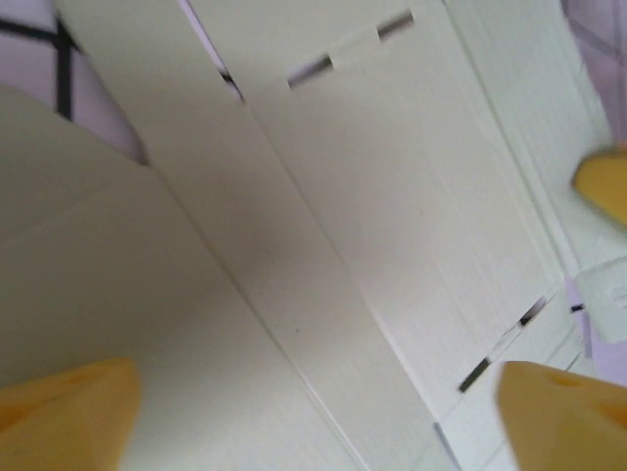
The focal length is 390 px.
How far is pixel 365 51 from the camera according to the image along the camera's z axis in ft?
0.503

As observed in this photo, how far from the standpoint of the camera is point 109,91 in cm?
10.7

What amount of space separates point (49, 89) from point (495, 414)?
0.226 meters

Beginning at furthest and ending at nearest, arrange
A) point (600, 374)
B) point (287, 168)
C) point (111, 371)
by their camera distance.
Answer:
point (600, 374) > point (287, 168) > point (111, 371)

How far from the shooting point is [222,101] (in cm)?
12.5

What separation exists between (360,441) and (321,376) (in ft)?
0.107

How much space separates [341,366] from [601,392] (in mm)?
85

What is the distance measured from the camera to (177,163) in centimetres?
11.6

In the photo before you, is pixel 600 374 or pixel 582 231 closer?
pixel 582 231

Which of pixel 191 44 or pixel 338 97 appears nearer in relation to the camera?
pixel 191 44

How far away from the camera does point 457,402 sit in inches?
6.99

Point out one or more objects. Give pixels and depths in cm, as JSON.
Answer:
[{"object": "creased panels", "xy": [323, 246], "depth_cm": 14.2}]

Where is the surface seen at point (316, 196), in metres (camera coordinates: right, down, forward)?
(0.002, -0.015, 0.141)

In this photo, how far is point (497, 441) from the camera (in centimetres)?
19.4

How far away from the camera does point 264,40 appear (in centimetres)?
13.3

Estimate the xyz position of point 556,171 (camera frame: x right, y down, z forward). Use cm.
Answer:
(11.1, -3.0, 17.3)

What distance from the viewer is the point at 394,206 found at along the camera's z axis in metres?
0.159
